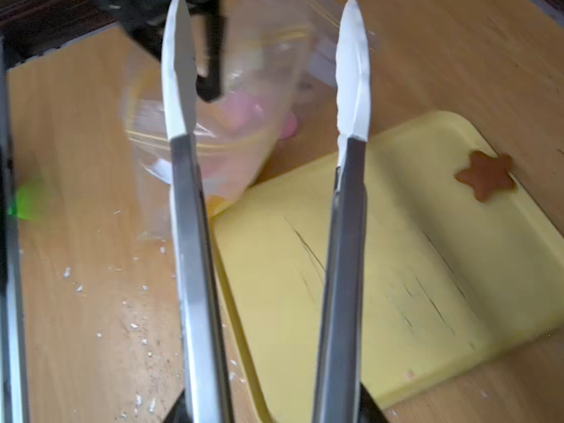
<question>depth from camera for the brown star cookie @ (486, 174)
Tell me briefly.</question>
<answer>Around 349 mm.</answer>
<question>Would the yellow tray @ (456, 285) be more than 600 mm from the camera in this shot?</question>
<answer>No</answer>
<question>How far off is pixel (536, 122) from whoever took this picture? Tell me briefly.</question>
<answer>Pixel (536, 122) sits about 383 mm away.</answer>
